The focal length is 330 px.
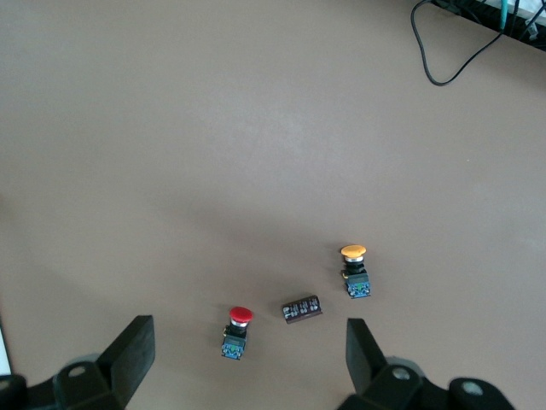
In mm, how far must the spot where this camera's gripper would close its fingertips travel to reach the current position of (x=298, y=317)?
392

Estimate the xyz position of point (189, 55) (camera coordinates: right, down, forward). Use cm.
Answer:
(-13.6, -24.0, 52.2)

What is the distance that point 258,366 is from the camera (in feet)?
1.869

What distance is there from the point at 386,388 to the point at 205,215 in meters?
0.474

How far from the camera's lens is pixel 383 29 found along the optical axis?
0.513 meters

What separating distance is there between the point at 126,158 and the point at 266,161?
0.754 ft

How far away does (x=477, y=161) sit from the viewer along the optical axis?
0.529 metres

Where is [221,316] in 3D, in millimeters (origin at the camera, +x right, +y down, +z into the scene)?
(-92, 188, 562)

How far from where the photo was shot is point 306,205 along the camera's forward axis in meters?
0.541

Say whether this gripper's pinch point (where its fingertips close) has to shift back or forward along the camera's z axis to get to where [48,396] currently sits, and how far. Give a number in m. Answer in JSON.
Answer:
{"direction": "back", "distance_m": 0.064}

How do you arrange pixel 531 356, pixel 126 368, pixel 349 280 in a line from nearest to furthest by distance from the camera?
pixel 126 368, pixel 349 280, pixel 531 356

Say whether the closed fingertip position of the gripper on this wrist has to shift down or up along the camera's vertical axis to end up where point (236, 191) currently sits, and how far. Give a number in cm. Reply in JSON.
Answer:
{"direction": "up", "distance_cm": 8.4}

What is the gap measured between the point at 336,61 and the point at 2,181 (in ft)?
1.917

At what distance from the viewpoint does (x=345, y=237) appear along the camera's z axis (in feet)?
1.788

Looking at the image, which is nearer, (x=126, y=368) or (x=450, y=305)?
(x=126, y=368)

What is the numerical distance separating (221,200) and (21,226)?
34.4 centimetres

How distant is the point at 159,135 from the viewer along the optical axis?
53.5cm

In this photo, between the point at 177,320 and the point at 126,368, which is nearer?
the point at 126,368

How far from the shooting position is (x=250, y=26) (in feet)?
1.693

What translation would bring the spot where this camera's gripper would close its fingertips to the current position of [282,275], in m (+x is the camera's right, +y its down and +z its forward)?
(0.024, 0.056, 0.389)

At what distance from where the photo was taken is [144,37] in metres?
0.520

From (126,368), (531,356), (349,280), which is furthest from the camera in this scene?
(531,356)

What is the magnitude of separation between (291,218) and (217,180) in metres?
0.136

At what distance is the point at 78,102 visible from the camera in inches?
20.93

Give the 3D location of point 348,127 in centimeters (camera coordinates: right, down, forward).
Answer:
(11.7, -12.6, 52.8)

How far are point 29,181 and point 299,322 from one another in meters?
0.510
